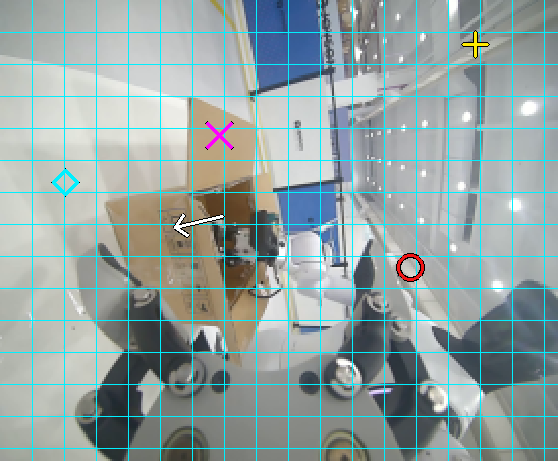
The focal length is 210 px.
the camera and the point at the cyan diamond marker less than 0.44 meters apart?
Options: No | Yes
Yes
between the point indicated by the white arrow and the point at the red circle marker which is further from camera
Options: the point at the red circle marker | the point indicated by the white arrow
the point at the red circle marker
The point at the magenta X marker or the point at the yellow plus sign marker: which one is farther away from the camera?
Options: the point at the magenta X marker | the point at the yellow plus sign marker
the point at the yellow plus sign marker
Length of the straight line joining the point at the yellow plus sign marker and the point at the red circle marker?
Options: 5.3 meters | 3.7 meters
5.3 meters
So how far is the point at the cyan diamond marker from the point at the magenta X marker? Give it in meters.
0.2 meters
